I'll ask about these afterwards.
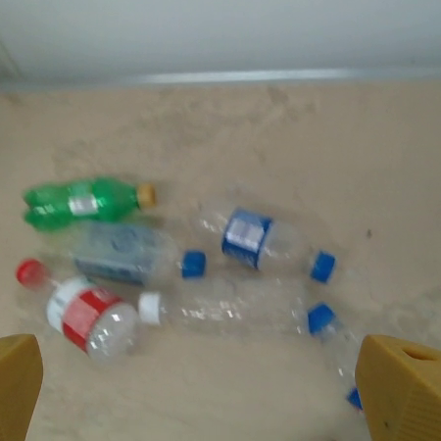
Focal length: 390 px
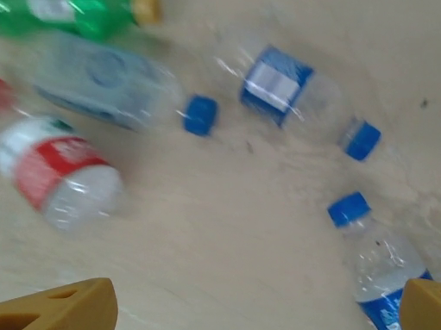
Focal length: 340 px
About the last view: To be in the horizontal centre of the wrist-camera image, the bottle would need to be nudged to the left.
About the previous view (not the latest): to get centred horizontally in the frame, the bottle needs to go right.
